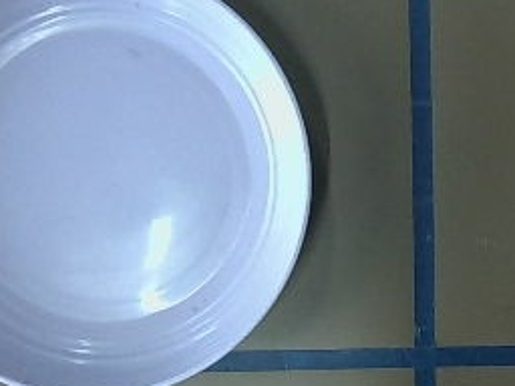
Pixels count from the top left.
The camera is 44.3cm above the table.
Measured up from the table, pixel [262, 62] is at 1.6cm.
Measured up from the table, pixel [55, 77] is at 0.0cm.
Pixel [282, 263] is 2.0cm above the table.
